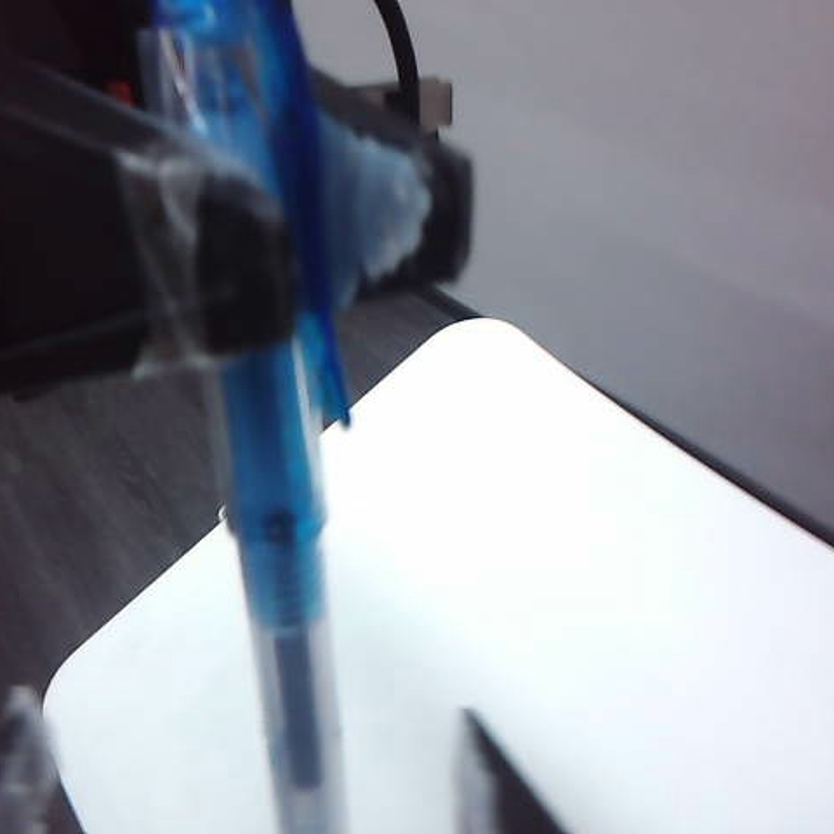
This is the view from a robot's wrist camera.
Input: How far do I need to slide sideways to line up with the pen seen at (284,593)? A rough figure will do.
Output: 4 mm right, approximately.
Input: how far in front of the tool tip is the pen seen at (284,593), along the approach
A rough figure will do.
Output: 12 mm from the fingertips.
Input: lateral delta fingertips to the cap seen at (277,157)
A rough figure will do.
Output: From here, 4 mm right.
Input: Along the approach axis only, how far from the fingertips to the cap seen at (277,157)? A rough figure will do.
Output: 20 mm or so.
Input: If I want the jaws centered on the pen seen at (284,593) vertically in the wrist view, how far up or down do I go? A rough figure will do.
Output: Target offset 9 mm up.
